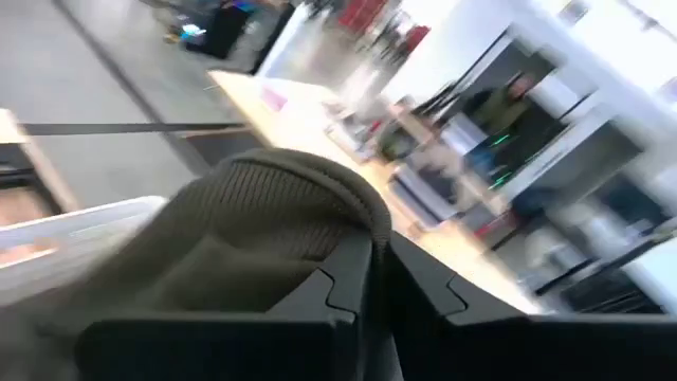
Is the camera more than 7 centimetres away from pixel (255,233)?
Yes.
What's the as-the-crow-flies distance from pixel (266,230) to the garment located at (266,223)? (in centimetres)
0.2 centimetres.
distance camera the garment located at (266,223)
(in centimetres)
10.9 centimetres.
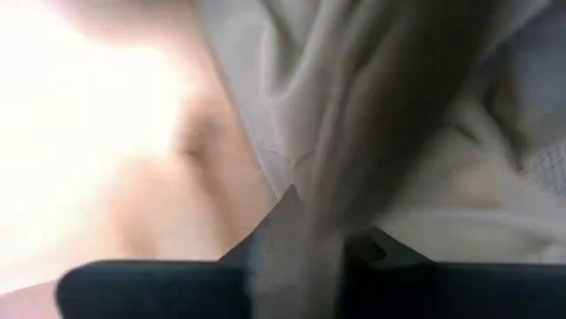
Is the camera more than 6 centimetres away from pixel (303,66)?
Yes.
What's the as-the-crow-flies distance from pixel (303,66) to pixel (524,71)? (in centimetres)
12.3 centimetres.
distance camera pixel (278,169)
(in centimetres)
13.7 centimetres.
